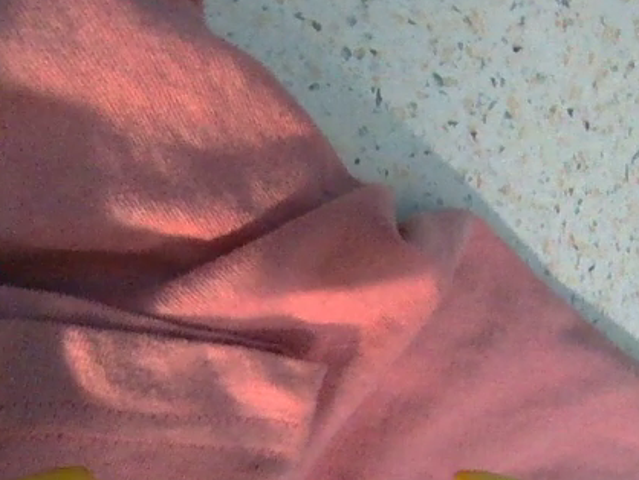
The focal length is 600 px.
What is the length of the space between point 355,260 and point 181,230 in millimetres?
34

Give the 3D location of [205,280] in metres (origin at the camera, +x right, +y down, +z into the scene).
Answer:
(-0.021, 0.007, 0.108)

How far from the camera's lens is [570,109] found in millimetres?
191

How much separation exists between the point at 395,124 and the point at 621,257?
4.01 inches

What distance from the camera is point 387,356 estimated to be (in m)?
0.131

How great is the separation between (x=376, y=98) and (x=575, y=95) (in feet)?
0.237

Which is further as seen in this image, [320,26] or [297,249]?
[320,26]

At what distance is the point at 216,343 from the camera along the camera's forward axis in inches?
4.38

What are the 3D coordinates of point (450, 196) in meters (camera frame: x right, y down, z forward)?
(0.036, -0.012, 0.171)

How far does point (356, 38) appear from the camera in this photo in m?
0.153

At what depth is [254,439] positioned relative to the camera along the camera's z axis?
0.115m

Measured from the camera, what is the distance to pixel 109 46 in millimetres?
100

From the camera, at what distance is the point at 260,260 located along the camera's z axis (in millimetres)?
110

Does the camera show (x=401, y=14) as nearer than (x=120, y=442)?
No

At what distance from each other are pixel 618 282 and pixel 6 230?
0.191 m

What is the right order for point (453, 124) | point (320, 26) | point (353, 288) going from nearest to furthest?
point (353, 288), point (320, 26), point (453, 124)

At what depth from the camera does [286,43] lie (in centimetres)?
14.3

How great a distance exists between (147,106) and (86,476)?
0.207 feet

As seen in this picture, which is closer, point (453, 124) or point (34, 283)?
point (34, 283)

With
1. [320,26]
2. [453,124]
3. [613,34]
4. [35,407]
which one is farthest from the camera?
[613,34]

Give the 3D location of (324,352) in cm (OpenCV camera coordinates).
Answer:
(0.1, 2.3, 12.3)

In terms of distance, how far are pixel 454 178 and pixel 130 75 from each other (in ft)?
0.324

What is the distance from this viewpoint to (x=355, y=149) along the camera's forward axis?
0.508 feet
